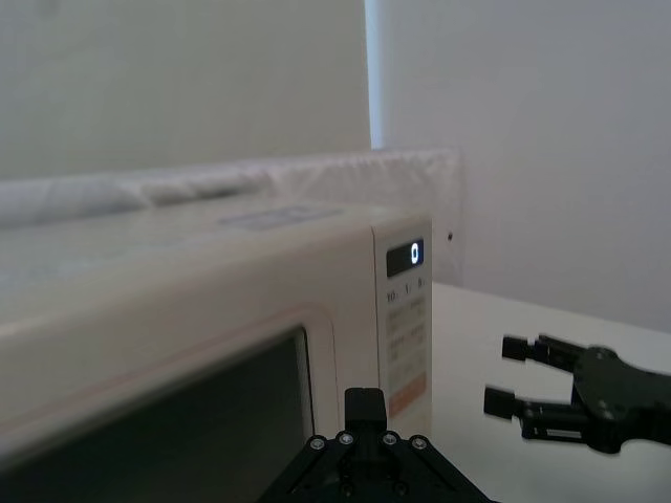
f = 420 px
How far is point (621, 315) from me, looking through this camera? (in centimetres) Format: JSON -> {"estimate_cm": 80.4}
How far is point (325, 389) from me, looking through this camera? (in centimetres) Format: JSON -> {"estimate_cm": 29.6}
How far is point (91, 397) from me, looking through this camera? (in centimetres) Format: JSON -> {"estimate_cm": 18.2}
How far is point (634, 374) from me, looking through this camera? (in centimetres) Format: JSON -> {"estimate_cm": 26.9}
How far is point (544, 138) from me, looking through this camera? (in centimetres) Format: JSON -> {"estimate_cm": 81.4}
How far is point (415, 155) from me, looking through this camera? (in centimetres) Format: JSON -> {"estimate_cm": 86.5}
